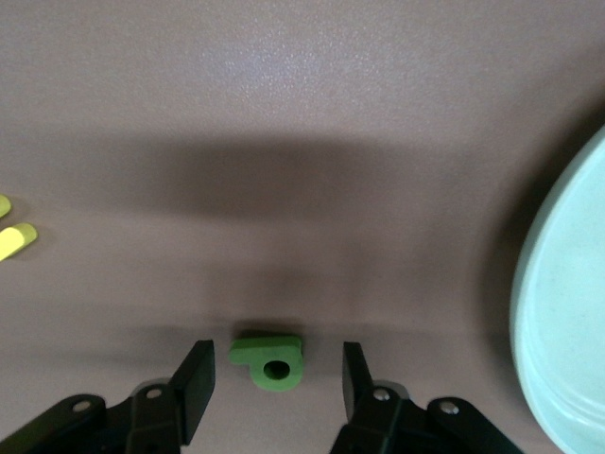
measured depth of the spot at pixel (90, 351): 0.166 meters
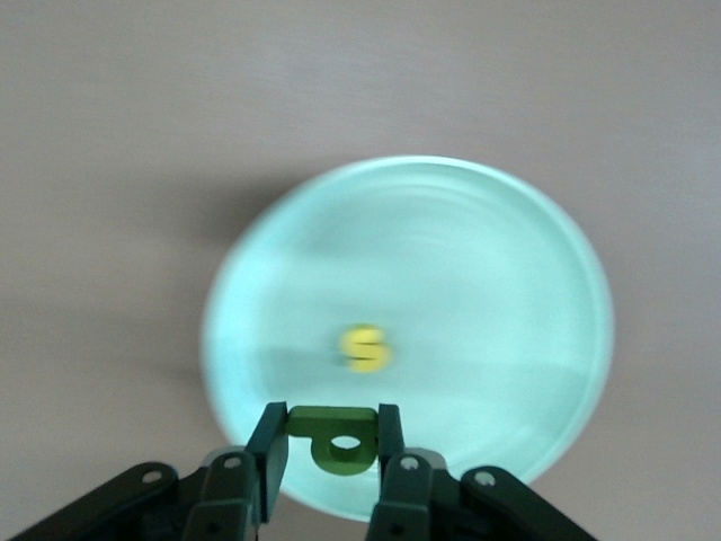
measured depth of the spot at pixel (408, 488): 0.106 meters
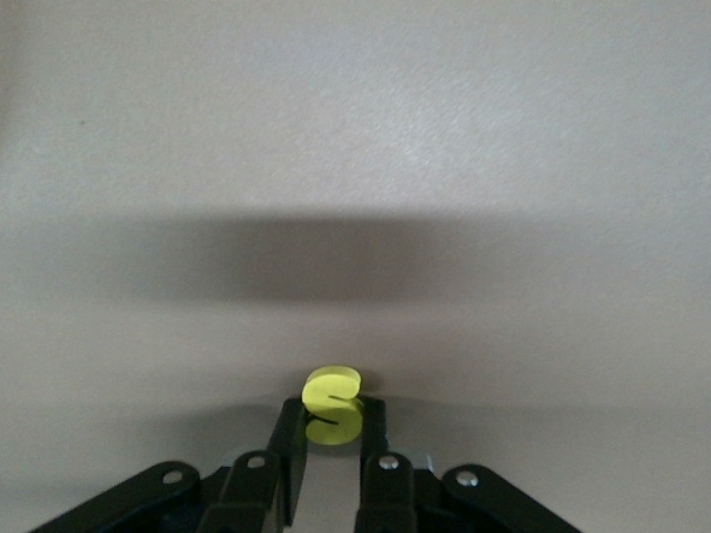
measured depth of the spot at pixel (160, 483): 0.109 meters
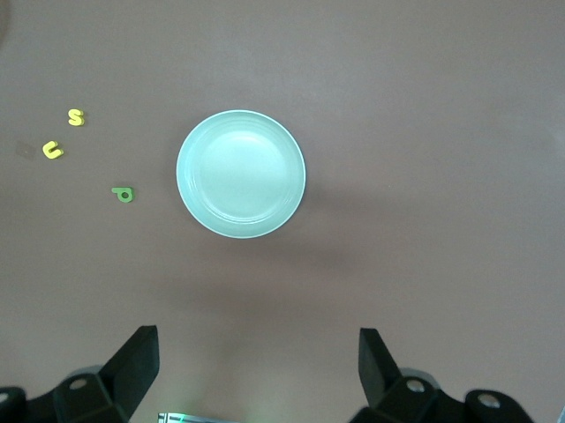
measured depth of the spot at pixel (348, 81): 0.515 meters
